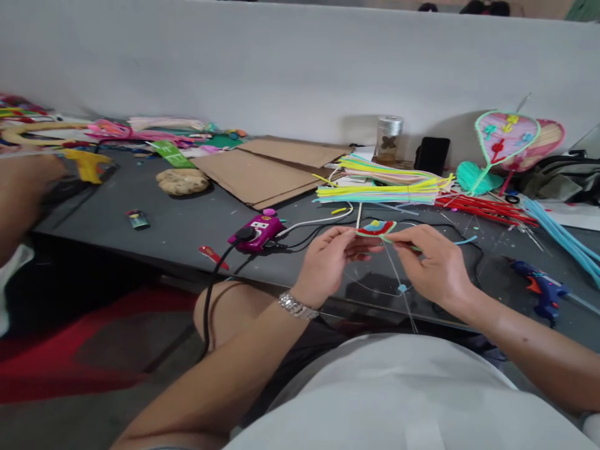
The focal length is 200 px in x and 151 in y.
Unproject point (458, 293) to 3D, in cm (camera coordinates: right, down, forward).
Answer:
(15.5, 9.4, 16.7)

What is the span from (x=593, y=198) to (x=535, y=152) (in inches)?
9.64

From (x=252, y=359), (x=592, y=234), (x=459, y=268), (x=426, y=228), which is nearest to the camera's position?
(x=459, y=268)

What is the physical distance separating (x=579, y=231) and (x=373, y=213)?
1.712 feet

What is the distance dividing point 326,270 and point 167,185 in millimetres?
535

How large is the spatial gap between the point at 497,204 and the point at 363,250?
1.450 ft

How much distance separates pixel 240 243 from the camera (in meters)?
0.45

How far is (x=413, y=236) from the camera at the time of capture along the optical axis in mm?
196

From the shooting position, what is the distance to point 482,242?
34.8cm

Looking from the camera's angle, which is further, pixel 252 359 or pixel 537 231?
pixel 537 231

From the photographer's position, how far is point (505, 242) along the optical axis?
1.096ft

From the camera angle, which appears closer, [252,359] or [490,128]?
[252,359]

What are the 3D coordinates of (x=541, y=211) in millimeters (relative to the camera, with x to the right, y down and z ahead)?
(592, -46, 344)

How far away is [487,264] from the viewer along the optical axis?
0.31 metres

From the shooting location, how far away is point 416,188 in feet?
1.43

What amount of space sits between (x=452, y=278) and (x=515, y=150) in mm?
523

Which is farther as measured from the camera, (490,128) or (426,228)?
(490,128)

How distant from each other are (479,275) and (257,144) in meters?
0.81

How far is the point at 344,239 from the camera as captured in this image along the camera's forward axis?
267mm

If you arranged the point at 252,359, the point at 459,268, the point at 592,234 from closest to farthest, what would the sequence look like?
the point at 459,268 → the point at 252,359 → the point at 592,234

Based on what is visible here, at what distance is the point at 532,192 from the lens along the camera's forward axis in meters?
0.38

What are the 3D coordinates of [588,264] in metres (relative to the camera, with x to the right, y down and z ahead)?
(0.571, 0.110, 0.245)

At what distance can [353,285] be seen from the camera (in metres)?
0.35
